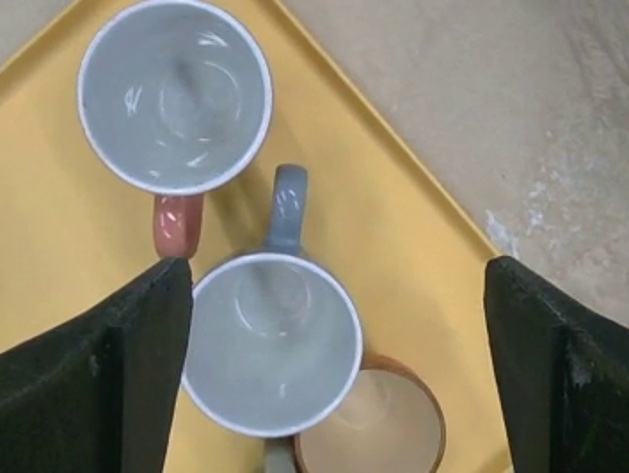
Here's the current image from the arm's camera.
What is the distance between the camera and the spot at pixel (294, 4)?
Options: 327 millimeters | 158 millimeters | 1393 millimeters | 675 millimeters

327 millimeters

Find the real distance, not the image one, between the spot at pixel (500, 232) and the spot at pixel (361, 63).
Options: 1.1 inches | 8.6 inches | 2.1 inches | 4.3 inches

4.3 inches

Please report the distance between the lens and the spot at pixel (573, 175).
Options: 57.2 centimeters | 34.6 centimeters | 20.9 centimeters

34.6 centimeters

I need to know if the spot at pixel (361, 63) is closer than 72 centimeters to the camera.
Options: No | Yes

Yes

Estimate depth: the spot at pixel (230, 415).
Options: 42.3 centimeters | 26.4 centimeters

26.4 centimeters

